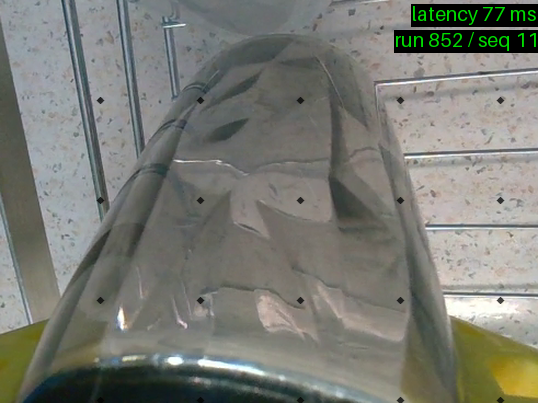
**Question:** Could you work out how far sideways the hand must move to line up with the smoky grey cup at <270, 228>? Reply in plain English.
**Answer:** With respect to the gripper tips, the lateral displacement of the smoky grey cup at <270, 228> is 0.4 cm right.

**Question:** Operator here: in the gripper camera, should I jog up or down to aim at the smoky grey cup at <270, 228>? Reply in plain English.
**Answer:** In my own camera frame, to point at the smoky grey cup at <270, 228> I have to go up.

